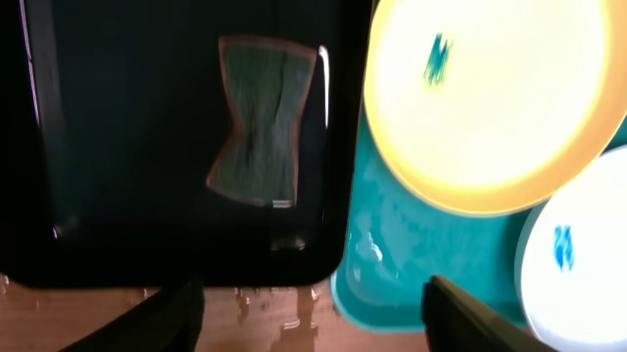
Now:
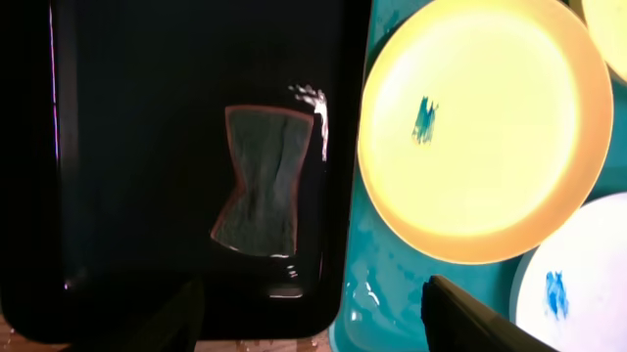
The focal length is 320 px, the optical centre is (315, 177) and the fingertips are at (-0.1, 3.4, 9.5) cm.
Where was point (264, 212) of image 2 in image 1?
[262, 156]
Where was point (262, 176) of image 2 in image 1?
[260, 117]
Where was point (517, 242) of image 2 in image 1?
[529, 194]
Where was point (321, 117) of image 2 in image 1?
[324, 52]
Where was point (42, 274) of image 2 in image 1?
[30, 222]
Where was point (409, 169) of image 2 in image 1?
[419, 115]
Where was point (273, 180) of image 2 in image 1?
[272, 121]
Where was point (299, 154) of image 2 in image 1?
[300, 93]
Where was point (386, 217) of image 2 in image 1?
[393, 166]
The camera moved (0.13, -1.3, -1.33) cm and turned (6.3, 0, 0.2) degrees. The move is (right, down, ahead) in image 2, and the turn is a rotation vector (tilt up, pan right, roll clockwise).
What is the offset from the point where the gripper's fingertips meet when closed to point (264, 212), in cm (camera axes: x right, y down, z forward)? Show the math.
In image 1: (262, 156)
Lens distortion: small
With the camera's turn undone = (262, 156) rotated by (-6.3, 0, -0.2) degrees = (262, 191)
Shift in y = 191 - 212 = -21 px
Pixels from centre = 191 - 177 = 14 px
Depth = (focal length * move down - pixels from centre * move ahead) / shift = (320 * (-1.3) - 14 * (-1.33)) / (-21) = (-416 - (-18.62)) / (-21) = -397.38 / (-21) = 18.9 cm
Right of the camera = (x - centre x) * depth / focal length = (264 - 315) * 18.9 / 320 = -3.0 cm
Down from the camera = (y - centre y) * depth / focal length = (212 - 177) * 18.9 / 320 = 2.1 cm
From the fingertips = (right, down, depth) - fingertips = (-3.0, 2.1, 18.9) - (-0.1, 3.4, 9.5) = (-2.9, -1.3, 9.4) cm
Between the fingers? no
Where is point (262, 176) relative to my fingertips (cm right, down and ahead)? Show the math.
In image 1: (260, 117)
Lens distortion: small
With the camera's turn undone = (260, 117) rotated by (-6.3, 0, -0.2) degrees = (261, 153)
Shift in y = 153 - 176 = -23 px
Pixels from centre = 153 - 177 = -24 px
Depth = (focal length * move down - pixels from centre * move ahead) / shift = (320 * (-1.3) - (-24) * (-1.33)) / (-23) = (-416 - 31.92) / (-23) = -447.92 / (-23) = 19.5 cm
Right of the camera = (x - centre x) * depth / focal length = (262 - 315) * 19.5 / 320 = -3.2 cm
Down from the camera = (y - centre y) * depth / focal length = (176 - 177) * 19.5 / 320 = -0.1 cm
From the fingertips = (right, down, depth) - fingertips = (-3.2, -0.1, 19.5) - (-0.1, 3.4, 9.5) = (-3.1, -3.5, 10.0) cm
Between the fingers? no
